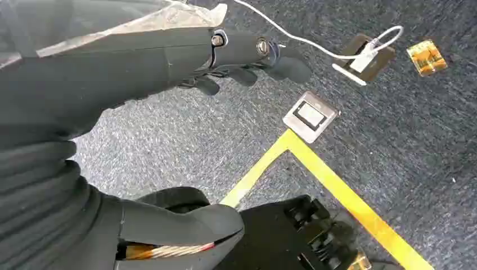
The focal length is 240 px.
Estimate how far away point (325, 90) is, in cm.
60.9
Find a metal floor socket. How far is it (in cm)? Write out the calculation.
Pixel: (312, 113)
Edges: (296, 133), (323, 100)
Apparent size = √((323 − 296)² + (133 − 100)²) = 43 px
Real size ≈ 10.6 cm
Distance = focal length × real size / apparent size = 240 × 10.6 / 43 = 59.2 cm
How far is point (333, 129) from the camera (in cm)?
58.0
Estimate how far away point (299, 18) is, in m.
0.685
